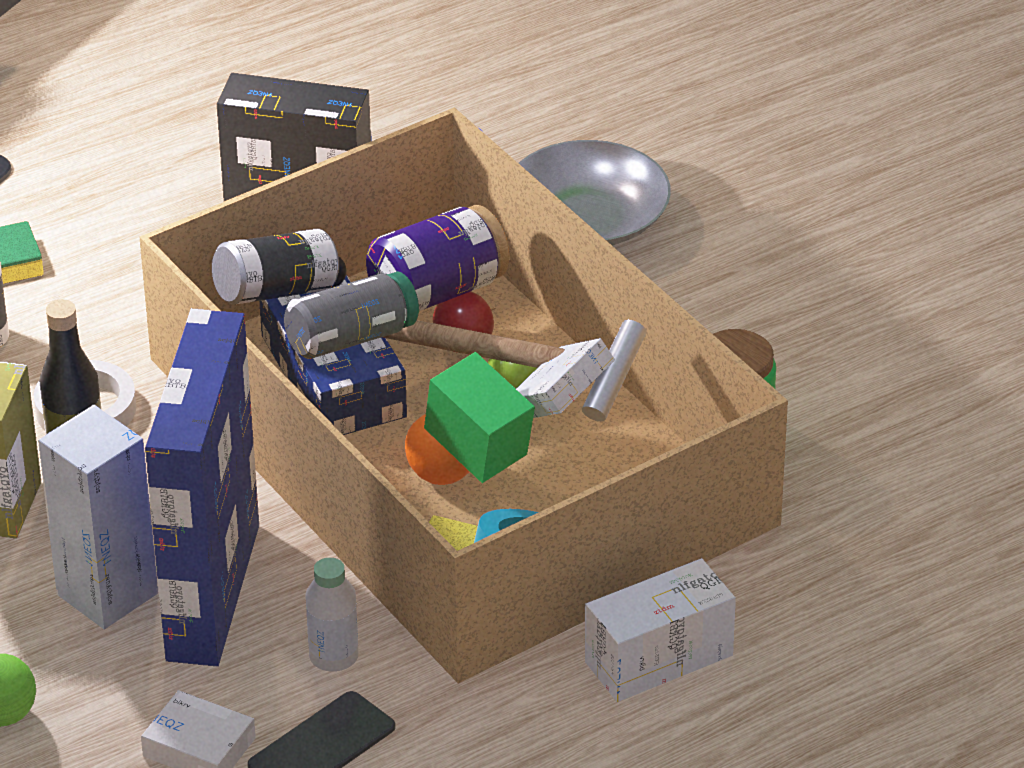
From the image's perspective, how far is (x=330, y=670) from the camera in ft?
11.888

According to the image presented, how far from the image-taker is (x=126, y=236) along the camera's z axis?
4.149 meters

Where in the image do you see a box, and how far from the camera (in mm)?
(203, 486), 3472 mm

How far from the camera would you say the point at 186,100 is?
14.252 ft

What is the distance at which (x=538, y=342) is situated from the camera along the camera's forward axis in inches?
157.43

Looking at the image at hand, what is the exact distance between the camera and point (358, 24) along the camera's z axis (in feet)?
14.630

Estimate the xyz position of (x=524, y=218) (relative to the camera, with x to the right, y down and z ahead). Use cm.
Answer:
(1.4, -18.0, 398.9)

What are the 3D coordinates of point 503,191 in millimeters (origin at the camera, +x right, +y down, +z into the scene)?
(-9, -210, 4007)

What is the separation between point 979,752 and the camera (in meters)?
3.535

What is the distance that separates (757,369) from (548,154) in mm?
511

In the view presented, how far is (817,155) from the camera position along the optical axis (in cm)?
425.4

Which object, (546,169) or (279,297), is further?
(546,169)

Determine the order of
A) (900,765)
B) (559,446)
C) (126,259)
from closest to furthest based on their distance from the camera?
(900,765)
(559,446)
(126,259)

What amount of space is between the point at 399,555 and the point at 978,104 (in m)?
1.094

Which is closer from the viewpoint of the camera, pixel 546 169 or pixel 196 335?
pixel 196 335

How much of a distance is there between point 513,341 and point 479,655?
0.372 meters

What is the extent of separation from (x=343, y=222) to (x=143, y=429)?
334mm

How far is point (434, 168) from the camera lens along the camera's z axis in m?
4.070
